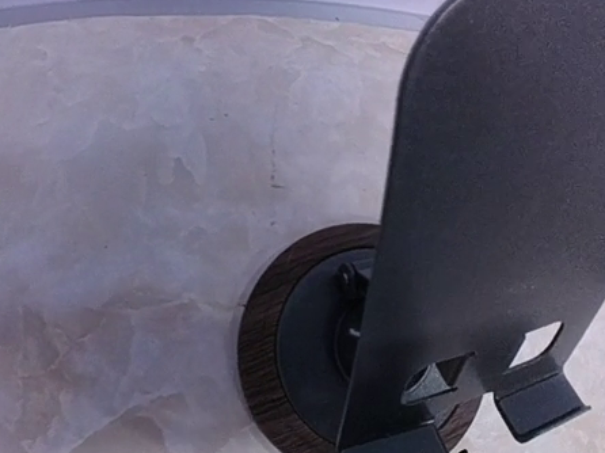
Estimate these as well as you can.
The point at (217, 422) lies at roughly 0.146 metres from the camera.
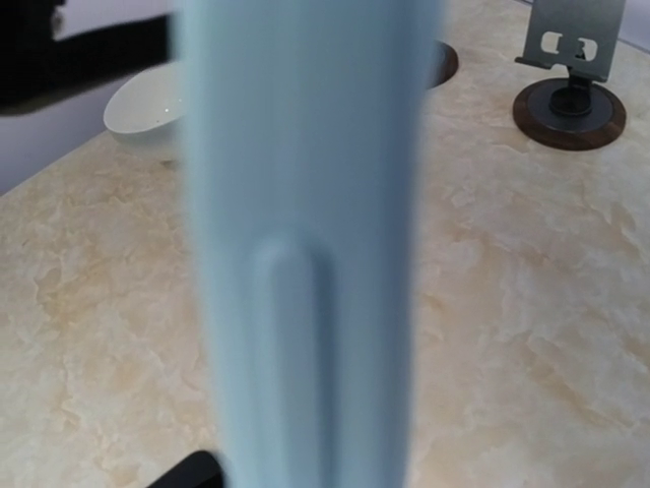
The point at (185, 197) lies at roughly 0.441 metres from the camera.
